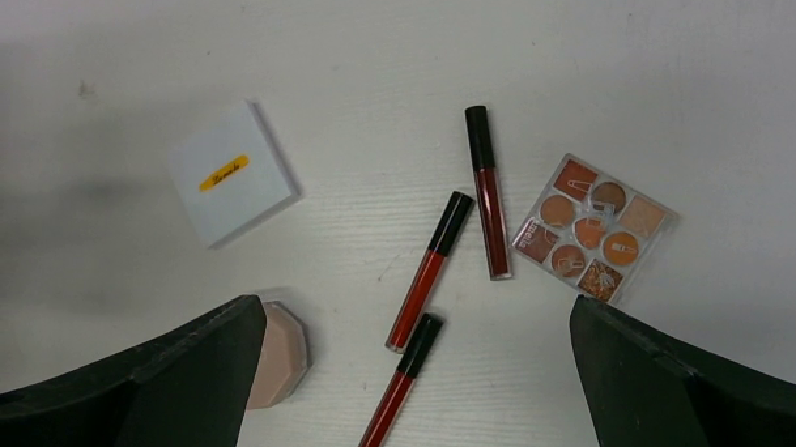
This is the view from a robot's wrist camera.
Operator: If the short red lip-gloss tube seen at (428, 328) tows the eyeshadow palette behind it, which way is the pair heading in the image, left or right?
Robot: left
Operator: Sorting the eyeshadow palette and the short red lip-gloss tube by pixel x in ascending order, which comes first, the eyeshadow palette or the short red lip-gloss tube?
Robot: the short red lip-gloss tube
